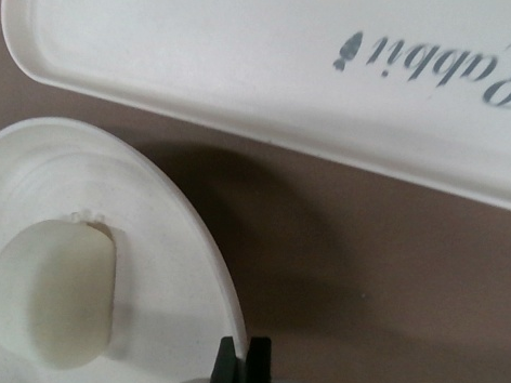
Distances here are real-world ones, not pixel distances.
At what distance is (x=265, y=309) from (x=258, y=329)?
0.013 meters

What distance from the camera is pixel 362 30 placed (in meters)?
0.174

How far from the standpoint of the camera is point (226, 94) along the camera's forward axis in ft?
0.663

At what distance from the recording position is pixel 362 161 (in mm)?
178

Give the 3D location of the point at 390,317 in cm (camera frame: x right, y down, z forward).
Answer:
(6.2, 5.8, 18.7)

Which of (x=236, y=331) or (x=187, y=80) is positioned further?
(x=187, y=80)

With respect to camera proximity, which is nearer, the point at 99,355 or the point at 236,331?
the point at 236,331

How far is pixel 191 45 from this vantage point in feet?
0.681

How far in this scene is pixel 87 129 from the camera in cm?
16.7

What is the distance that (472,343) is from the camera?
0.570 feet

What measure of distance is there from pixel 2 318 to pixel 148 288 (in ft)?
0.189

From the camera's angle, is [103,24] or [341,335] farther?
[103,24]

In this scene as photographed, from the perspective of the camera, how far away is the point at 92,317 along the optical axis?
0.613 ft

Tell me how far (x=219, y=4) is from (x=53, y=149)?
0.333 feet

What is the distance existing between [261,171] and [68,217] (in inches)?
3.71

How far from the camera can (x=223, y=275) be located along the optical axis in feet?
0.487

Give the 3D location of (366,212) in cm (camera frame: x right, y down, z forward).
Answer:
(5.0, 0.9, 18.5)
